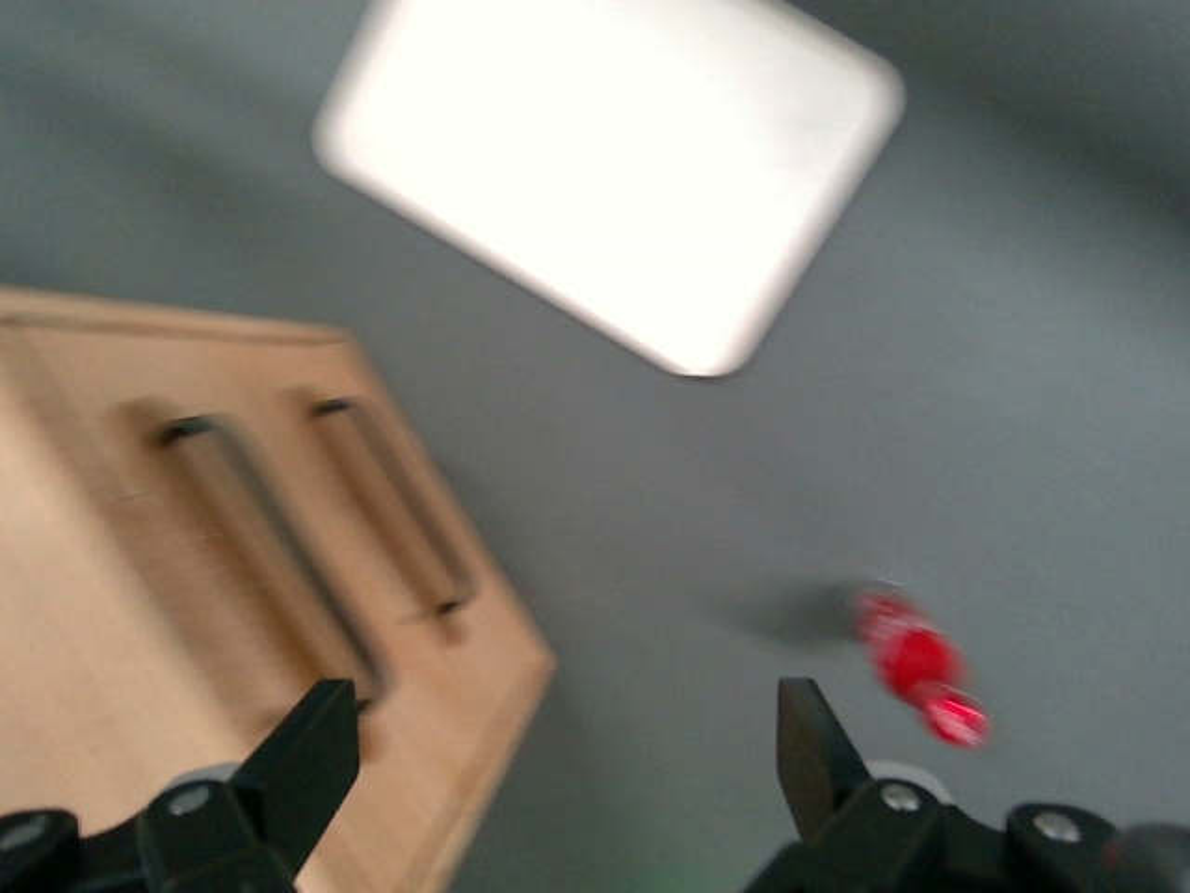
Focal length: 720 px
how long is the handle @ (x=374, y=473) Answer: 6.8 inches
